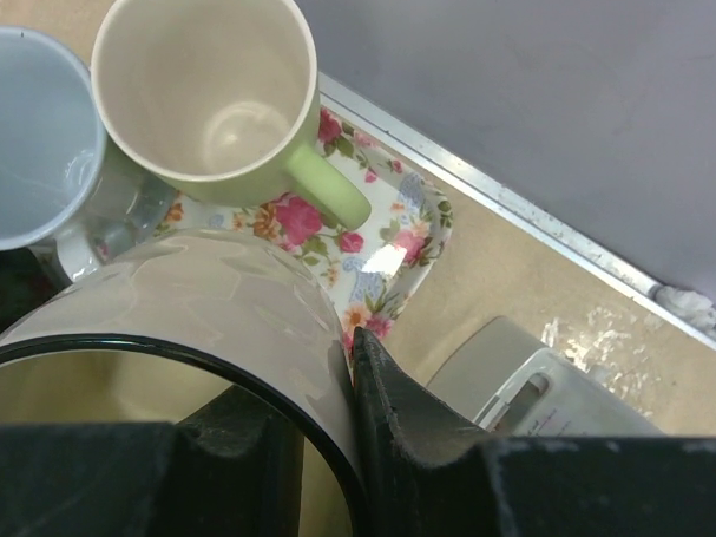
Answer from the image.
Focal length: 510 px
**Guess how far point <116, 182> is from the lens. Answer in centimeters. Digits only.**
20.3

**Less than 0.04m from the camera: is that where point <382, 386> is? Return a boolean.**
false

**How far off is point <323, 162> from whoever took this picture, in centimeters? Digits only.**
19.5

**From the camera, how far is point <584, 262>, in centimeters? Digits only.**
29.2

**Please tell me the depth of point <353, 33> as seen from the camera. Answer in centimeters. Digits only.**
27.5

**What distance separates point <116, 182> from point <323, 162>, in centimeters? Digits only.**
8.5

